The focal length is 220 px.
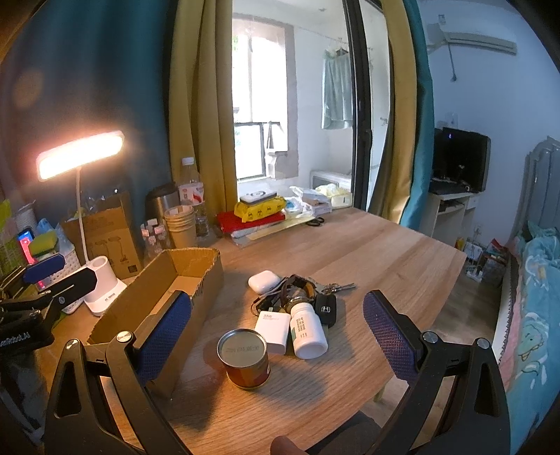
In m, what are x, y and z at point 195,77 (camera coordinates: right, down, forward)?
(-0.216, -0.402, 0.442)

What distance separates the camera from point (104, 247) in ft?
1.181

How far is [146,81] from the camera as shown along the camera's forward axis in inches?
14.52

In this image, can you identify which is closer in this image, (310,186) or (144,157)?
(144,157)

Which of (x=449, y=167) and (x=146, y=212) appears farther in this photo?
(x=449, y=167)

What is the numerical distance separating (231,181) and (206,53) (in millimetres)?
388

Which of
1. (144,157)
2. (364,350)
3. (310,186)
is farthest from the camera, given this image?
(310,186)

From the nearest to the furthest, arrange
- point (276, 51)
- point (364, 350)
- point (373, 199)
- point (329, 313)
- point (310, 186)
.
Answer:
1. point (364, 350)
2. point (329, 313)
3. point (373, 199)
4. point (276, 51)
5. point (310, 186)

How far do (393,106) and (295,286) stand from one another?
43.56 inches

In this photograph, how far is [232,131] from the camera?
0.537 meters

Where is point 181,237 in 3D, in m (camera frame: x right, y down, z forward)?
(-0.217, 0.020, 0.459)

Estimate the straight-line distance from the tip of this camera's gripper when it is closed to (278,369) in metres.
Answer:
0.180

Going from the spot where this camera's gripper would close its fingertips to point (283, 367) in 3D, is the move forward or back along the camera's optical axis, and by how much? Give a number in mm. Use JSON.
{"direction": "forward", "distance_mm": 109}

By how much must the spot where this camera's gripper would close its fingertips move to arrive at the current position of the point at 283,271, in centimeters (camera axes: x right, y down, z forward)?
(1.3, 5.1, 30.3)

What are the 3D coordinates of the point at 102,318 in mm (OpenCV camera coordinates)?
(-242, 125, 207)

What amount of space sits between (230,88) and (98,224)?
455 millimetres

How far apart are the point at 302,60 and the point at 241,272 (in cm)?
250.8

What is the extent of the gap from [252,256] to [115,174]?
0.398 metres

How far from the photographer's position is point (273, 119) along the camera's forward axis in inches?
88.28

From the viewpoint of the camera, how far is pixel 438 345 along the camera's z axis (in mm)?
55

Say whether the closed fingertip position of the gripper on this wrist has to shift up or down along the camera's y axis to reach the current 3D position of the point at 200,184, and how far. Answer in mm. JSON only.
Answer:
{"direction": "up", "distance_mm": 150}

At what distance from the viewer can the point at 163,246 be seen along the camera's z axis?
1.430 ft

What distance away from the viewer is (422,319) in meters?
0.272

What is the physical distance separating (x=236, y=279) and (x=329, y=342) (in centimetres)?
22.0

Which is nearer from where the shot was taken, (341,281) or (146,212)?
(341,281)

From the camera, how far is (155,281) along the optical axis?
0.341 metres

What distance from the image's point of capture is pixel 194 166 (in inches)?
20.57
